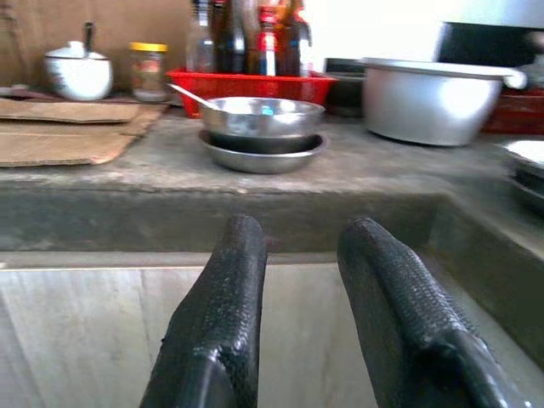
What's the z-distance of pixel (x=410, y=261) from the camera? 0.072 m
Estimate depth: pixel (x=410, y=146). 0.552 m
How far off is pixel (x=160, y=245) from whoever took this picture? 0.364 m
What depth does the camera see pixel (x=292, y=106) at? 0.468 m
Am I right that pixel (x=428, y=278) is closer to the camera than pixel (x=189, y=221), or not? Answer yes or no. Yes
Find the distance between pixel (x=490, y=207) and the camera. 0.341 m
